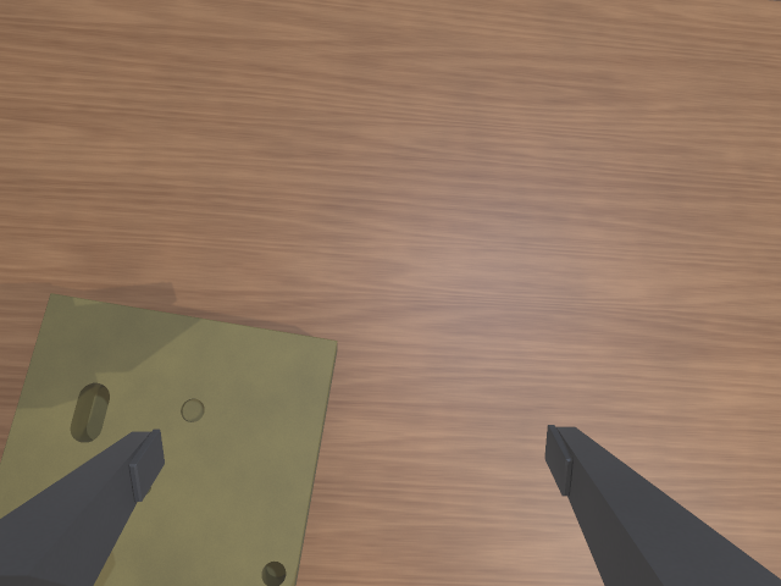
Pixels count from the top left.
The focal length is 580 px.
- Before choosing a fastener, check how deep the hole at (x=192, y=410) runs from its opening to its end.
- 0.4 cm
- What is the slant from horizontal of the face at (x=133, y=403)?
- 0 degrees
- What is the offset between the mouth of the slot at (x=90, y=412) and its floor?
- 2.3 cm
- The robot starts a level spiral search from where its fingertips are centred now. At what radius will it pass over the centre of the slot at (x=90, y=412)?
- 14.7 cm
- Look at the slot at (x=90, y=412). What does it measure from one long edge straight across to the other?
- 1.8 cm
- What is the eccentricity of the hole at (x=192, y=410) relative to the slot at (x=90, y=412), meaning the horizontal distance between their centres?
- 5.8 cm
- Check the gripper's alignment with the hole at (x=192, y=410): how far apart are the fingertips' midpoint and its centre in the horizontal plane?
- 9.0 cm
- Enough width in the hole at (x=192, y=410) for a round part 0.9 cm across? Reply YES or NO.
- YES
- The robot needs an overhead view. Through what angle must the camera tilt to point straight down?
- 14 degrees
